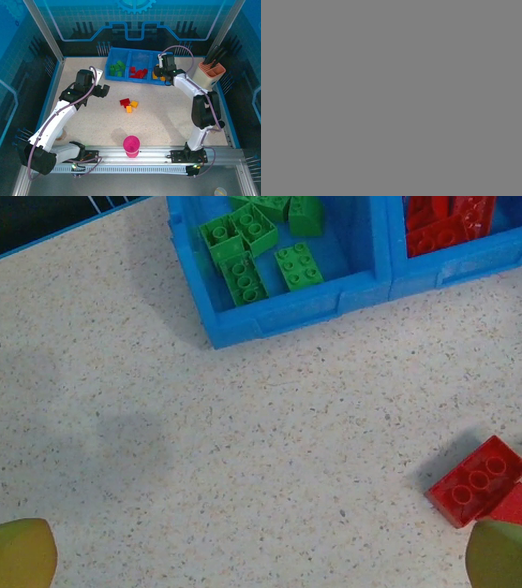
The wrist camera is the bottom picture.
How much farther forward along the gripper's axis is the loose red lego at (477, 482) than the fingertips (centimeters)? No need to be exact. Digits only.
16
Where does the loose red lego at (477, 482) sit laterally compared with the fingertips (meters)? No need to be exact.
right: 0.15
